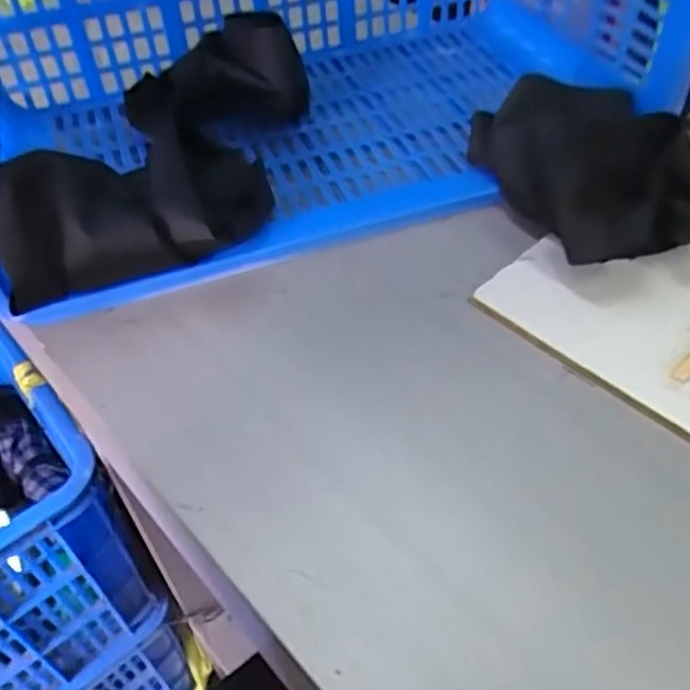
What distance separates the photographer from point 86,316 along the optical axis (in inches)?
22.33

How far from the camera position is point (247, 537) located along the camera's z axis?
0.44 metres

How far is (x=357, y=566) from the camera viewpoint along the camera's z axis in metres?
0.43

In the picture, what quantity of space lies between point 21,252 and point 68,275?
3.7cm

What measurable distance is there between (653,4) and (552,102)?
0.13m

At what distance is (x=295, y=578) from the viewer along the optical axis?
421mm

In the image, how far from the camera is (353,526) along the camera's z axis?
447 millimetres

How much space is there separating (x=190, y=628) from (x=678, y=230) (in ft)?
2.50

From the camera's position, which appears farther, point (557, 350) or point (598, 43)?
point (598, 43)

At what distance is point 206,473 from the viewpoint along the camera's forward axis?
466 mm

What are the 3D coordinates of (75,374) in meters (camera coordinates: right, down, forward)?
(-0.197, 0.021, 0.526)

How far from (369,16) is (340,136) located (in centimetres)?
19.2

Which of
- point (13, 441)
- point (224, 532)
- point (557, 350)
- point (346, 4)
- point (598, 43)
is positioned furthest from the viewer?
point (13, 441)

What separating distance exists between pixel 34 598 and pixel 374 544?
0.41 metres

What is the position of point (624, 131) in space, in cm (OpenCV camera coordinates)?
(22.5, -17.2, 57.2)

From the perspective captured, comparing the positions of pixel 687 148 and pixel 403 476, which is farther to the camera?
pixel 687 148

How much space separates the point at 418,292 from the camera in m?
0.56

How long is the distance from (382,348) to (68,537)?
35.1 centimetres

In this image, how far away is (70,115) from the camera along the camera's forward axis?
73.3cm

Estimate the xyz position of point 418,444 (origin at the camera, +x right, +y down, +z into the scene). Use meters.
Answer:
(0.050, 0.067, 0.484)

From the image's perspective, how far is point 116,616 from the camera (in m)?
0.80

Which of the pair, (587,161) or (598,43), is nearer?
(587,161)

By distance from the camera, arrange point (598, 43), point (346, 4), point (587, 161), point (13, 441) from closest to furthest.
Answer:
point (587, 161) < point (598, 43) < point (346, 4) < point (13, 441)
